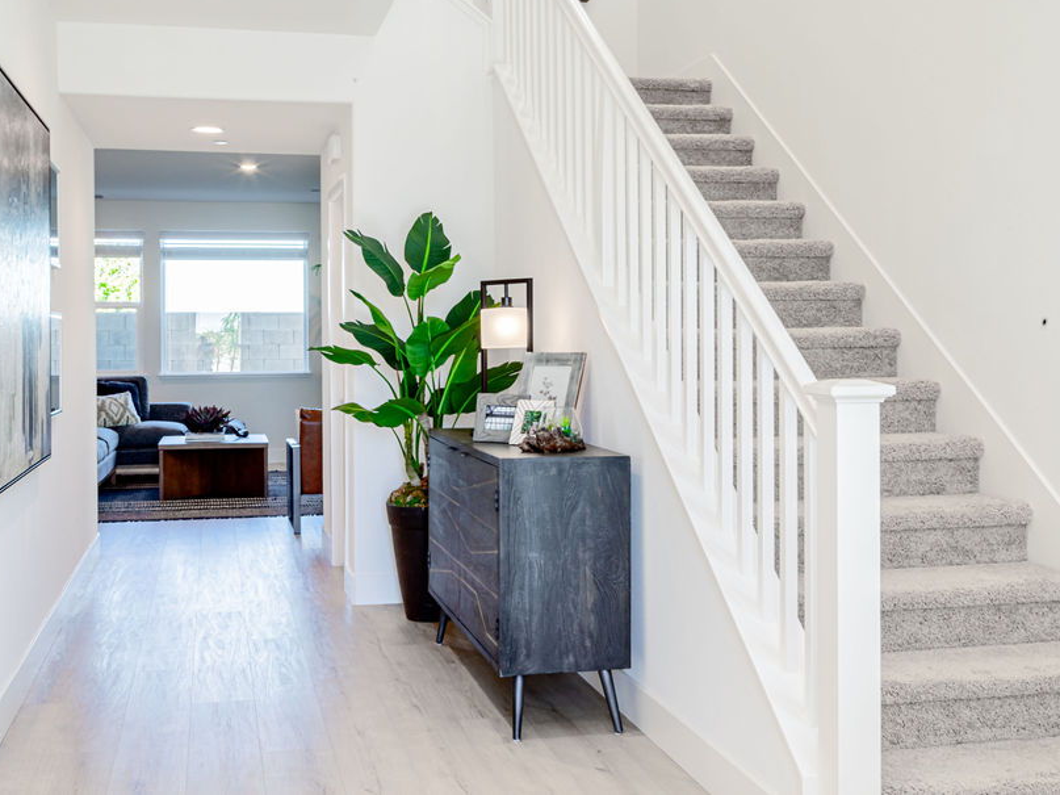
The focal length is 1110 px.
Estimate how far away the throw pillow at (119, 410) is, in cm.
972.7
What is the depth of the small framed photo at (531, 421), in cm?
388.9
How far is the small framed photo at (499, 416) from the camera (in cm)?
402.3
